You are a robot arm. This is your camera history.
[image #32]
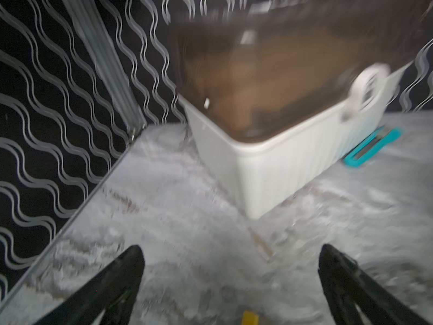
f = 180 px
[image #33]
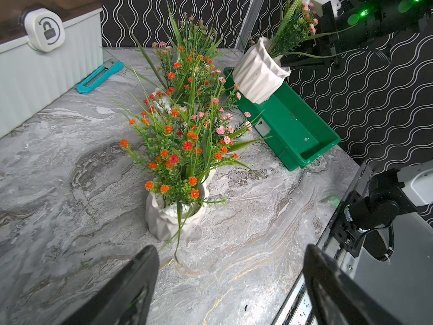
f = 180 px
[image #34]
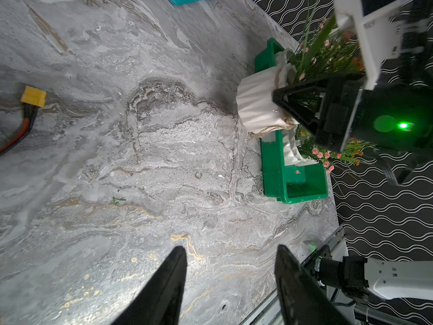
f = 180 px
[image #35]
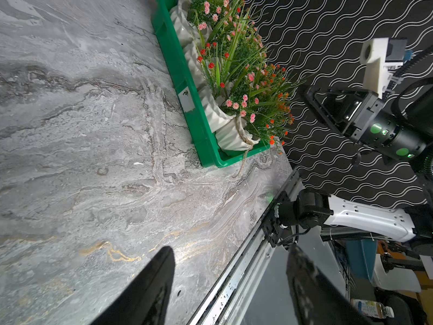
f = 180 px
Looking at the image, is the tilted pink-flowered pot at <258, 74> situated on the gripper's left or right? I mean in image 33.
Hmm, right.
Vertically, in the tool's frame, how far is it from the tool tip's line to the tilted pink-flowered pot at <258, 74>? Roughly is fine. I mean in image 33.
Looks like 6 cm up.
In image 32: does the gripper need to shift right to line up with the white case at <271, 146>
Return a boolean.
true
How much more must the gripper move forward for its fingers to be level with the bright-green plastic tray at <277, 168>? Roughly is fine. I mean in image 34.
That'd be 28 cm.
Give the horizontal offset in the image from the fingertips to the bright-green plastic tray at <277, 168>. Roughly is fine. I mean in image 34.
It's 10 cm to the right.
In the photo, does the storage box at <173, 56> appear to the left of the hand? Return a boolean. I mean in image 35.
true
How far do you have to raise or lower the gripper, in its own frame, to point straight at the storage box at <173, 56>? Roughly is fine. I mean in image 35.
9 cm up in the tool frame.
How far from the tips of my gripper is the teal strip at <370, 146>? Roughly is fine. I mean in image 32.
That's about 34 cm.
